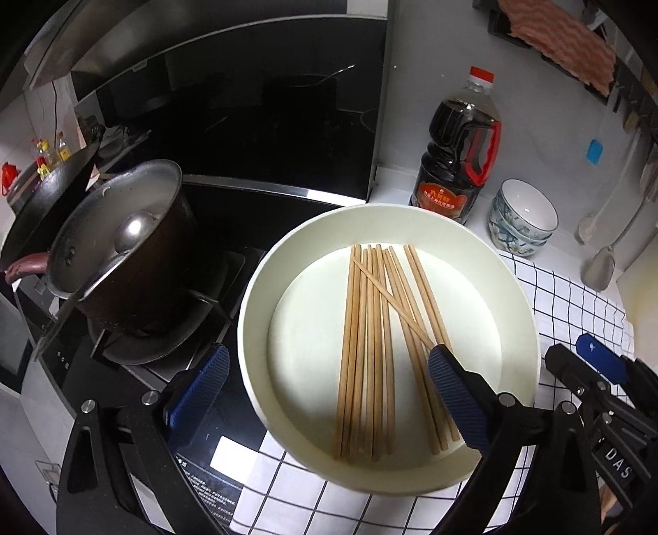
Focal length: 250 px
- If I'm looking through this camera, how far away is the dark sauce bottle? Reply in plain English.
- The camera is separated from the dark sauce bottle by 28.3 cm.
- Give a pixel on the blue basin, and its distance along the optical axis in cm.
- I don't see a blue basin.
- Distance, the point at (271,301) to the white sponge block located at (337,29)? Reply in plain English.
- I don't see any white sponge block in this image.
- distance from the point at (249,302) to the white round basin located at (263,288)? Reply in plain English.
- The straight-line distance between the point at (249,302) and the white round basin located at (263,288) is 2.9 cm.
